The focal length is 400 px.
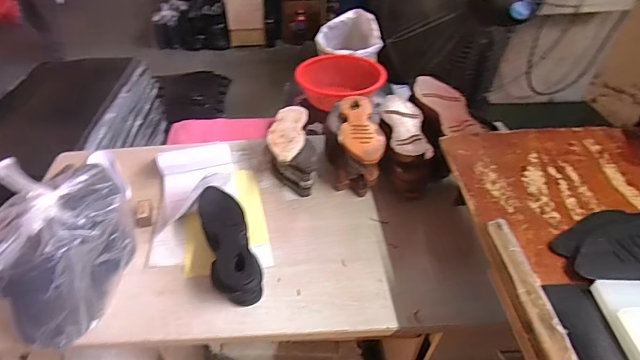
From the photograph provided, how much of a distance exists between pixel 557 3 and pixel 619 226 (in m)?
1.285

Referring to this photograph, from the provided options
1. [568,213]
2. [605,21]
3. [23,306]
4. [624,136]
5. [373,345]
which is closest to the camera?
[23,306]

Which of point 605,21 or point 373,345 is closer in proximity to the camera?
point 373,345

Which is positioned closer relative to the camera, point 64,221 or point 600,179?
point 64,221

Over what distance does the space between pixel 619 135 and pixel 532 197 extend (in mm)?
281

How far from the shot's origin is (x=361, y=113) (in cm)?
111.3

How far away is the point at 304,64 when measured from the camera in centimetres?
202.5

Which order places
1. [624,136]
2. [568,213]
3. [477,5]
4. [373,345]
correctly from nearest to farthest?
[568,213], [624,136], [373,345], [477,5]

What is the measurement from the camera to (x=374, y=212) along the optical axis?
3.347ft

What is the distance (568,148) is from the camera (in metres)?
0.889

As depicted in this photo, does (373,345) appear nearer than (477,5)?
Yes

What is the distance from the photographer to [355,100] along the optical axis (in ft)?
3.877

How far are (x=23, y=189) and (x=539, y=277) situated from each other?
871 millimetres

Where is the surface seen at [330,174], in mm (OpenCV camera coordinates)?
(22, -14, 1079)

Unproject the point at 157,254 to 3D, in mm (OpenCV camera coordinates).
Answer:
(-374, 171, 875)

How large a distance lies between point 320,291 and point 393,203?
1.093 ft

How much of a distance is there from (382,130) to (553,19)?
132.3 cm

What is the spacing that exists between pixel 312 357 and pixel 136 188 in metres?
0.690

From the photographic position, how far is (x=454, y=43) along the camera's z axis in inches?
57.43

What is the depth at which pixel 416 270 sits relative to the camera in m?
0.959

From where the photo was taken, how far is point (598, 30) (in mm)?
2168

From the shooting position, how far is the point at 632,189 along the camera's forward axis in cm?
79.0

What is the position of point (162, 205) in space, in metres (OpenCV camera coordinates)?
(-0.411, 0.066, 1.001)
